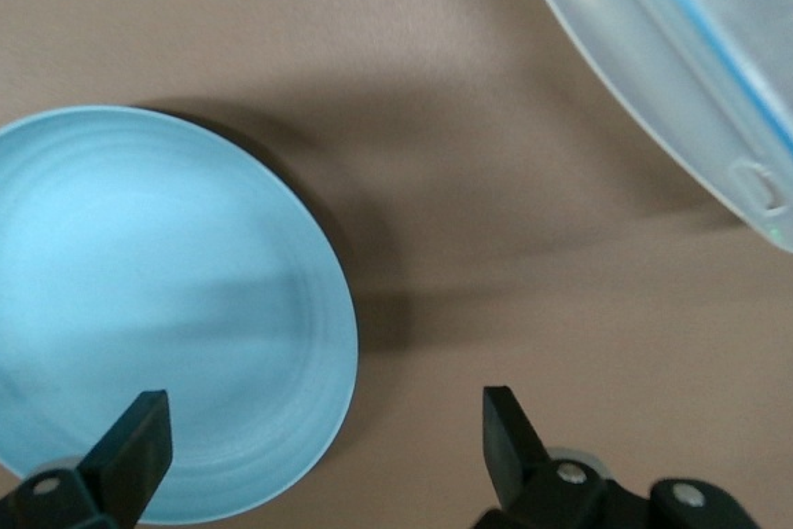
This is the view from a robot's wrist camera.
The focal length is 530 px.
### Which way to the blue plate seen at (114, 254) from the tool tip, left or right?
left

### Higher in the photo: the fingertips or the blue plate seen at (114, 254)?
the blue plate seen at (114, 254)

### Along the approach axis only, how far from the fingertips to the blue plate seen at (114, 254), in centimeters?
approx. 8.5 centimetres

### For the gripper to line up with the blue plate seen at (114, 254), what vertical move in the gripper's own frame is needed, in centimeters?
up 2.6 centimetres

